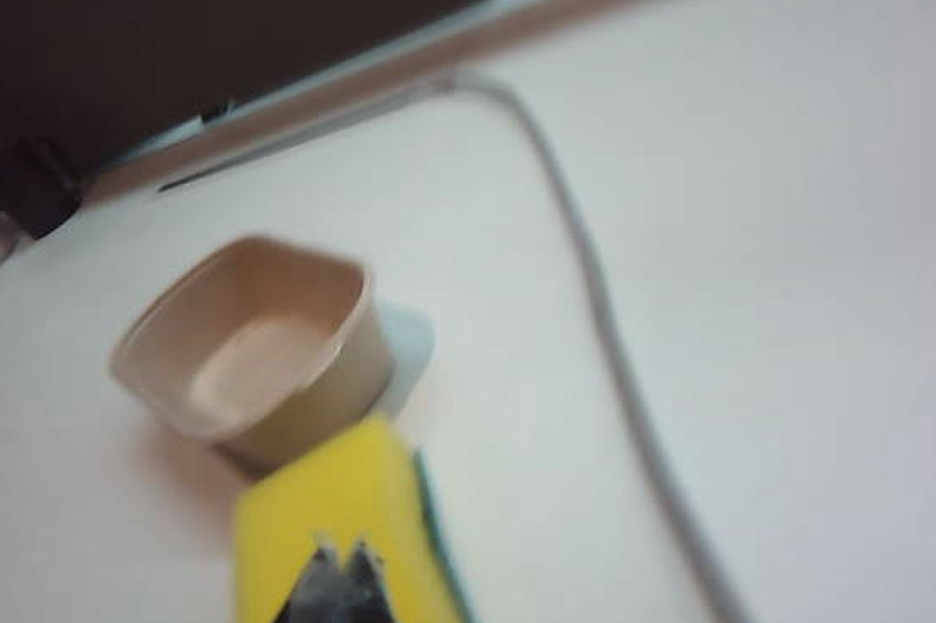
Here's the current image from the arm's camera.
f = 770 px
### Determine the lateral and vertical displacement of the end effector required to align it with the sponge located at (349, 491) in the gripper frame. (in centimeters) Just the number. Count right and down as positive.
[-1.5, 12.9]

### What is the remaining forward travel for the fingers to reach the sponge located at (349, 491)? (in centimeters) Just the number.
12.8

